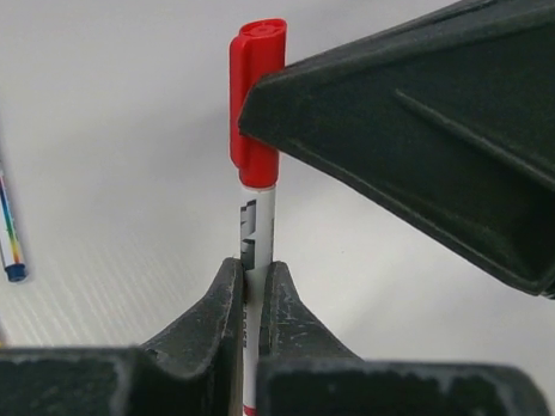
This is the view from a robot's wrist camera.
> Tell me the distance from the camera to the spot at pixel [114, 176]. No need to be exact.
About 31 cm.
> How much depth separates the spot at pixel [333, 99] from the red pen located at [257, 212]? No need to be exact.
About 3 cm.
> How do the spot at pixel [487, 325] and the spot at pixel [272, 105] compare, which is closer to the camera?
The spot at pixel [272, 105].
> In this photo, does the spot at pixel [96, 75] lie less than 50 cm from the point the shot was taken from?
Yes.
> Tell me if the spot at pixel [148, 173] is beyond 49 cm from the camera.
No.
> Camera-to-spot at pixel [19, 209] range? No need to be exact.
About 28 cm.
